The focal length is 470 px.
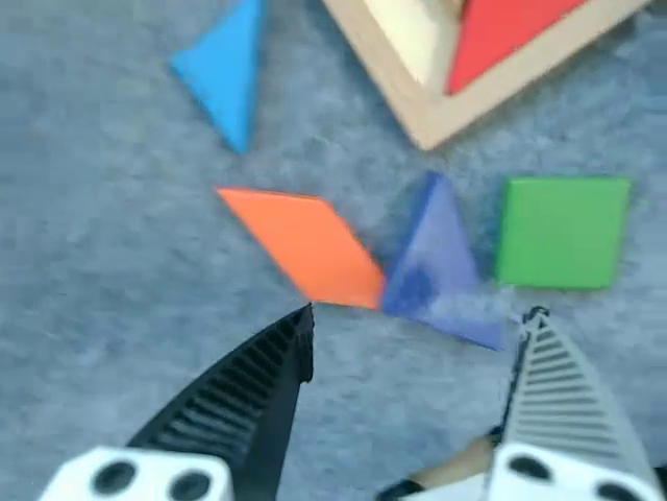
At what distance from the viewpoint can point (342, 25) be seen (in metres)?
0.136

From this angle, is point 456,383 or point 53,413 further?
point 53,413

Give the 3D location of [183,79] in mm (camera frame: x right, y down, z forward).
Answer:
(-49, -55, 154)

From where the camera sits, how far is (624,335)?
16.0 centimetres

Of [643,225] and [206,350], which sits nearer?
[643,225]

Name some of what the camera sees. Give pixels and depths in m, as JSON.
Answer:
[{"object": "wooden tray", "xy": [438, 123], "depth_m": 0.140}]

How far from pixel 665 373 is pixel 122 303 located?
0.642ft

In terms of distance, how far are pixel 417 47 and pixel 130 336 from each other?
0.475ft

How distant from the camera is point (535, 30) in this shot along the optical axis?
13.0 cm

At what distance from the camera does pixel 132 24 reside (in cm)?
15.1

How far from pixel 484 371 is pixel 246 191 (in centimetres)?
10.5

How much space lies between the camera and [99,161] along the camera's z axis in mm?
164

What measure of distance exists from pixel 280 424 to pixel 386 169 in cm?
8.7

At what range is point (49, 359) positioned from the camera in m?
0.188

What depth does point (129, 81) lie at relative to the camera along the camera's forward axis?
15.6 cm

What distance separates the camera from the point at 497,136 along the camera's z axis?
0.485 ft

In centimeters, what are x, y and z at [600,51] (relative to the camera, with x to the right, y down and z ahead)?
(7.9, -5.8, 13.8)

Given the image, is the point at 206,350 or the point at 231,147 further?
the point at 206,350
